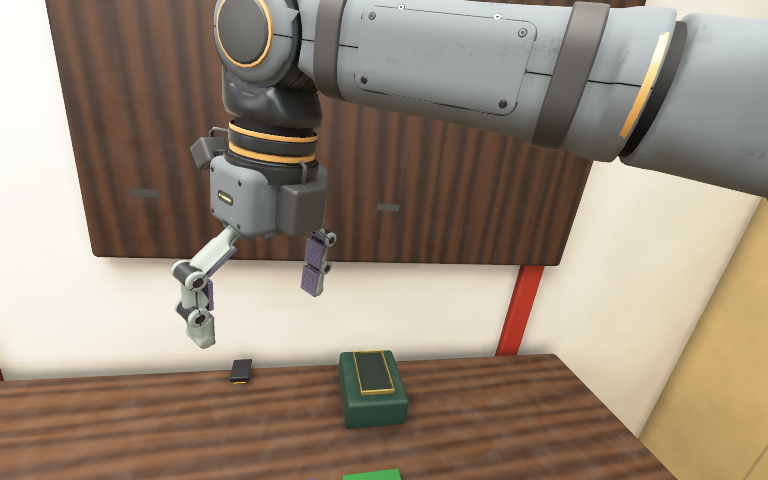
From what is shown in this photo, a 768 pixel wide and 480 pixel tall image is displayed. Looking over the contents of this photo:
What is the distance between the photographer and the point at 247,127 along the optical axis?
0.787 ft

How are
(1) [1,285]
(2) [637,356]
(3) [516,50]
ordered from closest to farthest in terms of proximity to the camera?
(3) [516,50]
(1) [1,285]
(2) [637,356]

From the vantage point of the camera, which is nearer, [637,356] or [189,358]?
[189,358]

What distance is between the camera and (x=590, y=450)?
722 mm

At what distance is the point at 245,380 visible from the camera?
767 millimetres

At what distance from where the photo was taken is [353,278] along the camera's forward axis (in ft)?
2.69

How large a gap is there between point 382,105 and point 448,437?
2.299 feet

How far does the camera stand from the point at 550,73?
0.545 ft

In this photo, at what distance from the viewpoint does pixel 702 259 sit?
1042 millimetres

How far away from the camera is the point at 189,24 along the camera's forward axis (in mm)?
543

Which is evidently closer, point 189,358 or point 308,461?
point 308,461

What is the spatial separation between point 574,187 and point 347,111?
53.5 centimetres

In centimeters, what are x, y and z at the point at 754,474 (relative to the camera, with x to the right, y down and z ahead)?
(104.0, 65.8, 99.3)

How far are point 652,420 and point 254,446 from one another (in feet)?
4.56

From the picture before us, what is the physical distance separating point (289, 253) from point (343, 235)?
0.376 feet

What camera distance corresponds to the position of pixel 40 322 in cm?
70.8

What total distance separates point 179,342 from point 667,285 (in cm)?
132.8

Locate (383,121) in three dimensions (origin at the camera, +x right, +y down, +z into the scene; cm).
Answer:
(-0.1, -22.1, 65.9)

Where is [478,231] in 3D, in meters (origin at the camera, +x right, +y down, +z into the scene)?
(0.211, -0.019, 0.791)

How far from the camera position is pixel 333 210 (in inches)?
27.65

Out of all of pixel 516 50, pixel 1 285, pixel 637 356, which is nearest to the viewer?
pixel 516 50

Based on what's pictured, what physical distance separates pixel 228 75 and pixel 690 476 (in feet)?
5.51

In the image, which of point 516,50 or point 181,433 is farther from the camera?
point 181,433
